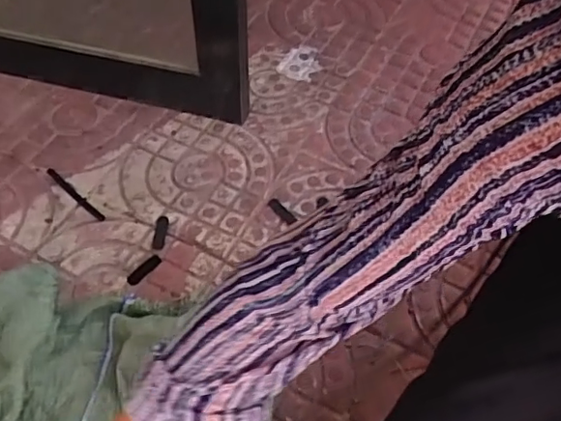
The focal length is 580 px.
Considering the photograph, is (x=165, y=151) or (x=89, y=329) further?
(x=165, y=151)

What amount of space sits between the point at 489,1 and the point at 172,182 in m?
0.875

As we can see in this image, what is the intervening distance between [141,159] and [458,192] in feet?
2.613

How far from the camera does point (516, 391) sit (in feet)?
1.338

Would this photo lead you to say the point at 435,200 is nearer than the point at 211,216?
Yes

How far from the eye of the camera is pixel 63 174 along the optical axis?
3.101ft

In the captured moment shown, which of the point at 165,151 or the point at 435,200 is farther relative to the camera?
the point at 165,151

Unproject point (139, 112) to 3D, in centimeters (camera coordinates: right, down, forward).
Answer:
(-25.3, -17.7, 103.6)

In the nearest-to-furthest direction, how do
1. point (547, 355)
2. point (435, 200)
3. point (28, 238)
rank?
1. point (435, 200)
2. point (547, 355)
3. point (28, 238)

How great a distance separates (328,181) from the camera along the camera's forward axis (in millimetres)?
947

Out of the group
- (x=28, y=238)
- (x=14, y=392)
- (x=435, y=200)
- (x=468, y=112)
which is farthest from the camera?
(x=28, y=238)

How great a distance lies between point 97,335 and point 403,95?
712mm

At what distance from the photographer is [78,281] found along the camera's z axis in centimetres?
82.6

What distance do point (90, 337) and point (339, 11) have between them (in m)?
0.906

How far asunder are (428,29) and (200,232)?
72.3cm

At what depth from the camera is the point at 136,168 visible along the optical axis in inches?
38.14

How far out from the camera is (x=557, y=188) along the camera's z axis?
0.771 feet

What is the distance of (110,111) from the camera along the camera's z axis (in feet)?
3.381

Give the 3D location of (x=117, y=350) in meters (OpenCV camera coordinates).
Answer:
(-0.207, 0.179, 0.730)

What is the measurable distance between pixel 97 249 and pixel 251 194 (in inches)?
9.96

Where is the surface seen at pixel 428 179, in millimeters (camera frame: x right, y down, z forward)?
(69, -15, 266)

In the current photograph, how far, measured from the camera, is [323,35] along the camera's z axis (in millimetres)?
1239

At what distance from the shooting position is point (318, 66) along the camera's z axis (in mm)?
1163
